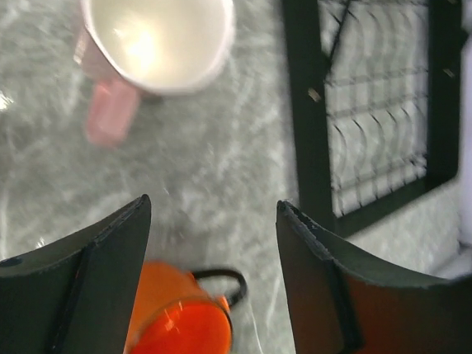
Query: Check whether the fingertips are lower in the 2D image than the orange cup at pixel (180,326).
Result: No
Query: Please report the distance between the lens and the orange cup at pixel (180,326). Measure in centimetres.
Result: 28.1 centimeters
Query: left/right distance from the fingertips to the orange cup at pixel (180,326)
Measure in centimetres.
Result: Left 3.4 centimeters
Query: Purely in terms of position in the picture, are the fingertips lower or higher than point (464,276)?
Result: Higher
